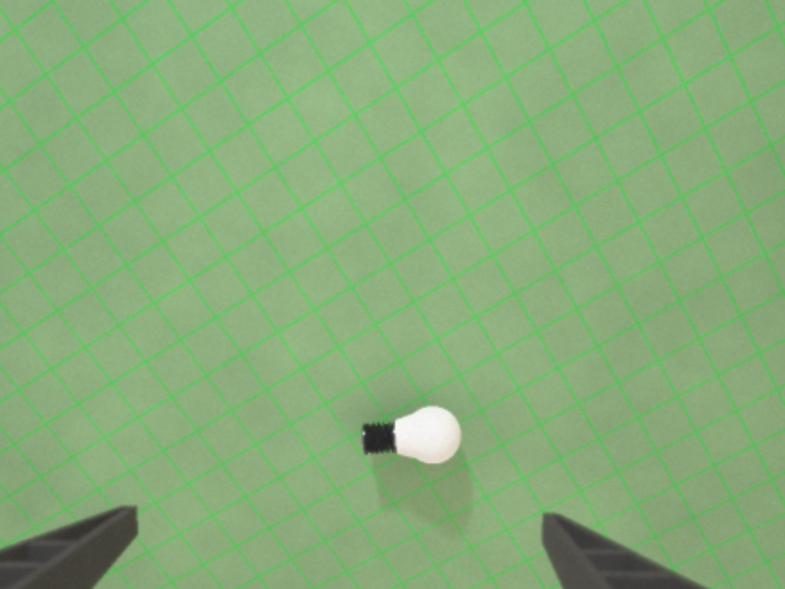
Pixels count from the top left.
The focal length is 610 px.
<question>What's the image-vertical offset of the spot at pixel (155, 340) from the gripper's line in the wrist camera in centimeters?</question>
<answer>2.1 up</answer>
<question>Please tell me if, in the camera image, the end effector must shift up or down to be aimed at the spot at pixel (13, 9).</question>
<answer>up</answer>
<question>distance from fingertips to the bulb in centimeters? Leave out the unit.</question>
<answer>12.6</answer>
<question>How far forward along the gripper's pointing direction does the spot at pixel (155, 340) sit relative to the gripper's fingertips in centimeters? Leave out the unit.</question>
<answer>14.3</answer>
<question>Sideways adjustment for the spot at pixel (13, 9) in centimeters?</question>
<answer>13.4 left</answer>
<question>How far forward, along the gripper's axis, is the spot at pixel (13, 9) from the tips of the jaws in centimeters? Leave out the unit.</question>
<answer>12.5</answer>
